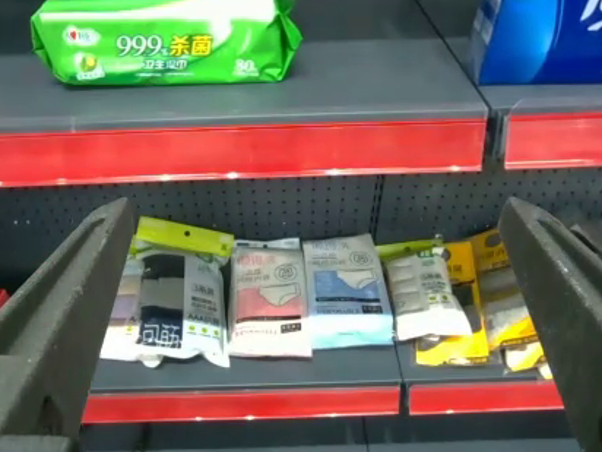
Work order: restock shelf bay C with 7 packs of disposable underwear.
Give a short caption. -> Packaged goods on store shelves
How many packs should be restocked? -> The work order calls for 7 packs.
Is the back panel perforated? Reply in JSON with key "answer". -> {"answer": "yes"}
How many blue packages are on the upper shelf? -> Just one
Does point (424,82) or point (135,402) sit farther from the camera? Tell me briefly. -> Of point (424,82) and point (135,402), the one with the larger depth is point (135,402).
